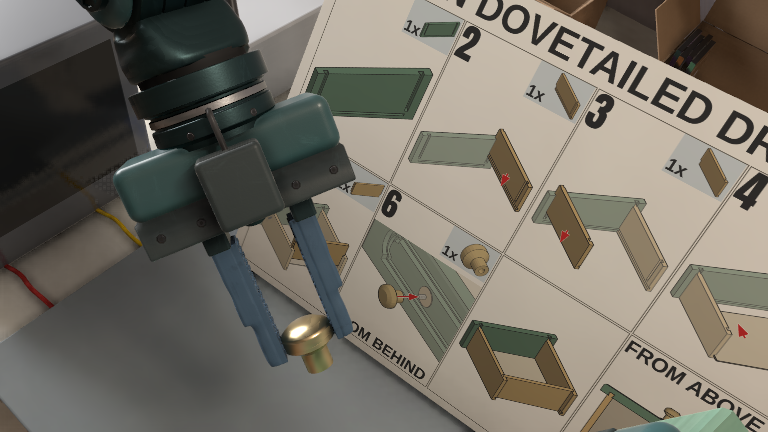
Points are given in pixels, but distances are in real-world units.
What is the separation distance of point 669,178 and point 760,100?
1626 millimetres

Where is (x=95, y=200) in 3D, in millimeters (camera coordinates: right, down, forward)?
(-267, -14, 605)

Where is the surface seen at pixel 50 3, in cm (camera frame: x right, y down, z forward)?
(-25.5, -16.3, 50.0)

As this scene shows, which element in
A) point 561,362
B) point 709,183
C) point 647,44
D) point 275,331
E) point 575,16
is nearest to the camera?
point 275,331

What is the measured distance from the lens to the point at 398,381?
53.4 centimetres

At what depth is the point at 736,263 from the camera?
405mm

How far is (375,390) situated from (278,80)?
371mm

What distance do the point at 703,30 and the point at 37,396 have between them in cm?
181.8

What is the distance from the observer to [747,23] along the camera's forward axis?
1.70 metres

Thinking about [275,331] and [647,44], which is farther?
[647,44]

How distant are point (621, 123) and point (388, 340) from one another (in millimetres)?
244

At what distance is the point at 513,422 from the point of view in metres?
0.49

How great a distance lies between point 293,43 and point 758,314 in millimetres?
513

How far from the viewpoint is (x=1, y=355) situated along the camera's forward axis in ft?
1.66

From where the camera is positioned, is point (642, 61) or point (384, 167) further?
point (384, 167)

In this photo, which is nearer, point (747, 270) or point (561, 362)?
point (747, 270)

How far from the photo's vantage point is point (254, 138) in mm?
318

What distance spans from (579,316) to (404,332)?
0.14 metres

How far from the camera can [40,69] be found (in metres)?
0.48

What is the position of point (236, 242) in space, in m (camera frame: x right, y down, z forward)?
(-0.079, 0.014, 0.351)

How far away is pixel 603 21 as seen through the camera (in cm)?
202.5

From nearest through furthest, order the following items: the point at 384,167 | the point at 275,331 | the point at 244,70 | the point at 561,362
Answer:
the point at 244,70 → the point at 275,331 → the point at 561,362 → the point at 384,167

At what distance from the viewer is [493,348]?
489 millimetres
